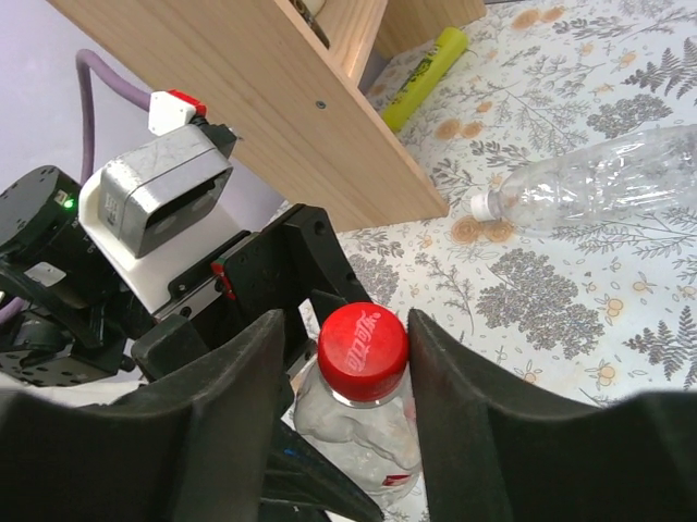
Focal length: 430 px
(1) Which one's nearer, the bottle cap near (480, 201) or the red cap near (364, 343)? Reply in plain English.
Solution: In the comparison between the bottle cap near (480, 201) and the red cap near (364, 343), the closer to the camera is the red cap.
(2) Before I do anything, I need to know how wide the red cap near (364, 343) is. [inches] Reply in plain English.
Solution: From the image, the width of the red cap near (364, 343) is estimated at 1 in.
